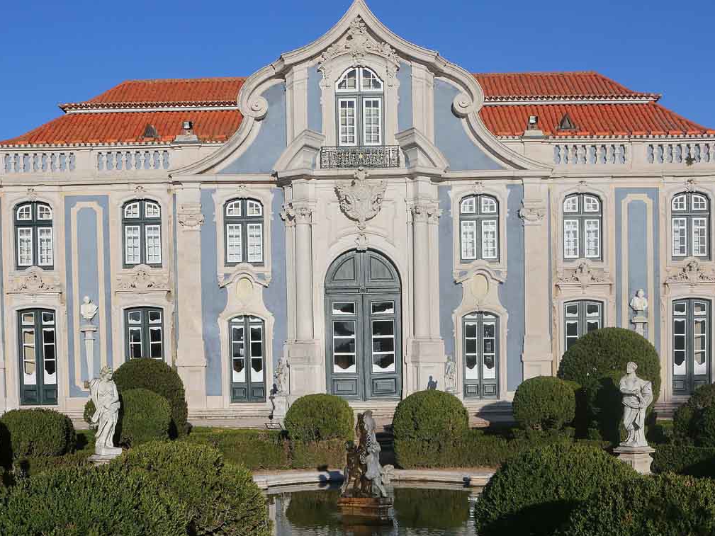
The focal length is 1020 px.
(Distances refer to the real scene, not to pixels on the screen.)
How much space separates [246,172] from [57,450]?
11.8 m

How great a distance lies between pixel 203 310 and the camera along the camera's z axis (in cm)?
3006

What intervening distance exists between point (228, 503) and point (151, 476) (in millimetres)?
1089

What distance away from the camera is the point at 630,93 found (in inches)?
1302

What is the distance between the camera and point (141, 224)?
30354 millimetres

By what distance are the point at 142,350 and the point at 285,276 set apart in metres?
4.86

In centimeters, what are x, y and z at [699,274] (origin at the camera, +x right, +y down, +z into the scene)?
(1011, 19, 3001)

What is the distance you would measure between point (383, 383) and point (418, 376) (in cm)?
126

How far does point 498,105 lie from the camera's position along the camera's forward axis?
1310 inches

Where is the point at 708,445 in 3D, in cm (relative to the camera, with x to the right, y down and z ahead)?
(706, 358, 2040)

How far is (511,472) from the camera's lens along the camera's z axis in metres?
12.9

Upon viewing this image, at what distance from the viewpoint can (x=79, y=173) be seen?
1187 inches

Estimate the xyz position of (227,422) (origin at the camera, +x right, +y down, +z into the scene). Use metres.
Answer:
(-3.66, 4.37, 28.75)

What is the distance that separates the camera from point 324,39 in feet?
96.7

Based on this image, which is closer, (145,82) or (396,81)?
(396,81)

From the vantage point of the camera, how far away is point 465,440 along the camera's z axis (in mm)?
21424

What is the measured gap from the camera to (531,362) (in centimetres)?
2972

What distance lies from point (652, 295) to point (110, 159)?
16.6 m

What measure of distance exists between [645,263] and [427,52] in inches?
354

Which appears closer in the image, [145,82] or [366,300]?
[366,300]

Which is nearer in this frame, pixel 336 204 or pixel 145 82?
pixel 336 204
